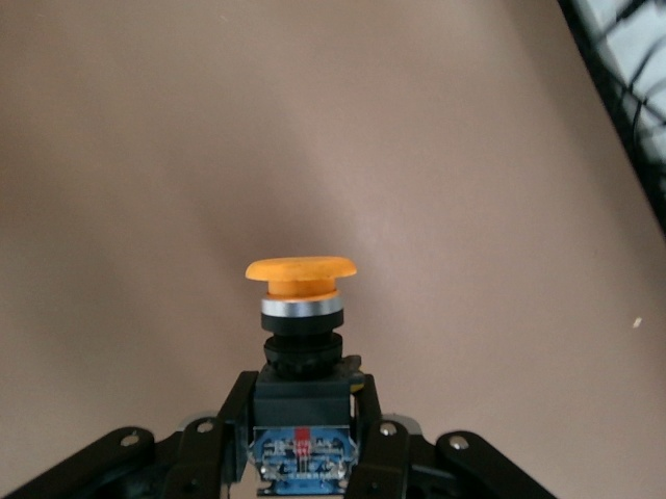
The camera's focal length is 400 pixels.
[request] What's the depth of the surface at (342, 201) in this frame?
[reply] 37.8 cm.
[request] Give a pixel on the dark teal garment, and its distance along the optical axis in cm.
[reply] Can't see any dark teal garment.
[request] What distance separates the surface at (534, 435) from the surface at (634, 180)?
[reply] 26.7 cm.
